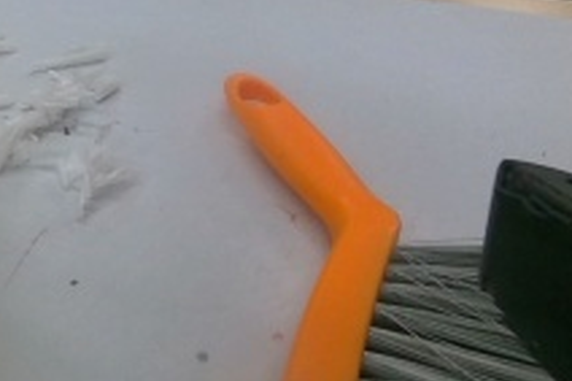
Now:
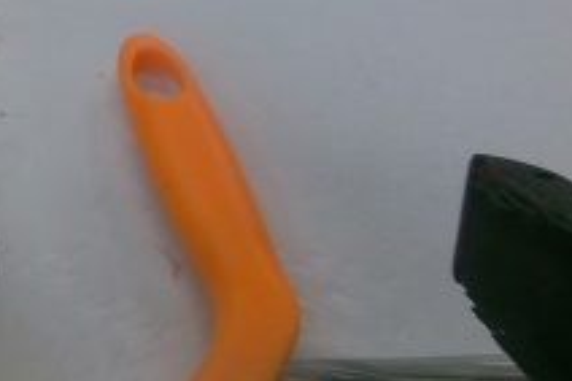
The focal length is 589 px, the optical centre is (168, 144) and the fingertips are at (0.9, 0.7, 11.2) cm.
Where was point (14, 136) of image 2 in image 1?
[149, 143]
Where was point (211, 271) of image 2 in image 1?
[324, 208]
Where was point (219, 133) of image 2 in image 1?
[312, 130]
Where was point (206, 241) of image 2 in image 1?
[317, 190]
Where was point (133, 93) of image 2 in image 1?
[241, 105]
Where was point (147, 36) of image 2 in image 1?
[242, 74]
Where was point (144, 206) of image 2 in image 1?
[259, 181]
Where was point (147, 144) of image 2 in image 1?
[258, 134]
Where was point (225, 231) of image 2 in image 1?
[330, 182]
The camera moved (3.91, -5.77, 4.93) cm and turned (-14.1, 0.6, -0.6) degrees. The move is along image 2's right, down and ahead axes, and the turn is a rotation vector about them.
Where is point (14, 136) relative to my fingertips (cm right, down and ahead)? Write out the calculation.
Match in image 1: (149, 143)
Lens distortion: small
With the camera's turn undone = (149, 143) rotated by (14.1, -0.6, 0.6) degrees = (143, -5)
Parallax in y = -5 - 136 = -141 px
Pixels from centre = -5 - 144 = -149 px
Depth = (focal length * move down - pixels from centre * move ahead) / parallax = (589 * (-5.77) - (-149) * 4.93) / (-141) = (-3398.53 - (-734.57)) / (-141) = -2663.96 / (-141) = 18.9 cm
Right of the camera = (x - centre x) * depth / focal length = (14 - 168) * 18.9 / 589 = -4.9 cm
Down from the camera = (y - centre y) * depth / focal length = (136 - 144) * 18.9 / 589 = -0.3 cm
From the fingertips = (right, down, depth) - fingertips = (-4.9, -0.3, 18.9) - (0.9, 0.7, 11.2) = (-5.8, -1.0, 7.7) cm
Between the fingers? no
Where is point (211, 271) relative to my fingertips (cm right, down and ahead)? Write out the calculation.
Match in image 1: (324, 208)
Lens distortion: small
With the camera's turn undone = (324, 208) rotated by (14.1, -0.6, 0.6) degrees = (318, 64)
Parallax in y = 64 - 271 = -207 px
Pixels from centre = 64 - 144 = -80 px
Depth = (focal length * move down - pixels from centre * move ahead) / parallax = (589 * (-5.77) - (-80) * 4.93) / (-207) = (-3398.53 - (-394.4)) / (-207) = -3004.13 / (-207) = 14.5 cm
Right of the camera = (x - centre x) * depth / focal length = (211 - 168) * 14.5 / 589 = 1.1 cm
Down from the camera = (y - centre y) * depth / focal length = (271 - 144) * 14.5 / 589 = 3.1 cm
From the fingertips = (right, down, depth) - fingertips = (1.1, 3.1, 14.5) - (0.9, 0.7, 11.2) = (0.2, 2.4, 3.3) cm
Between the fingers? no
